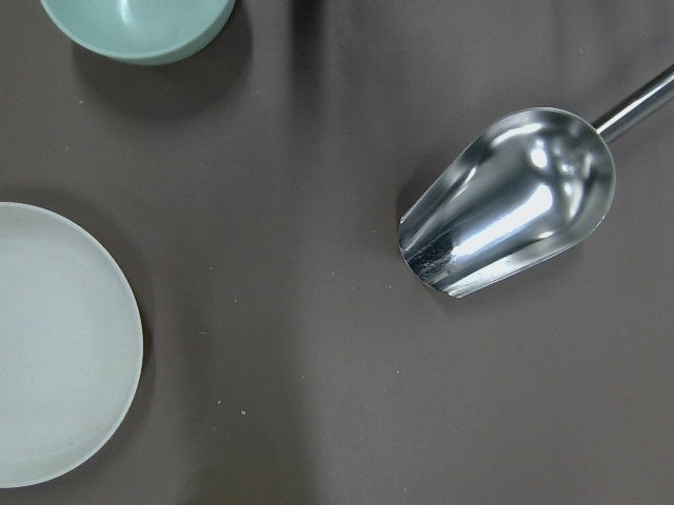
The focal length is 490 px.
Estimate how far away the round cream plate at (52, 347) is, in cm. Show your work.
Real size ≈ 17.6 cm
Edge pixels: (71, 221), (71, 470)
Size in the image = 470 − 221 = 249 px
Depth = focal length × real size / size in the image = 490 × 17.6 / 249 = 34.6 cm
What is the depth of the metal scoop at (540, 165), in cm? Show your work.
Real size ≈ 9.6 cm
Edge pixels: (514, 113), (578, 242)
Size in the image = √((578 − 514)² + (242 − 113)²) = 144 px
Depth = focal length × real size / size in the image = 490 × 9.6 / 144 = 32.7 cm
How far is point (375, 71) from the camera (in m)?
0.36
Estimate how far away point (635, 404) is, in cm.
35.6
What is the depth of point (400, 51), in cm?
36.1
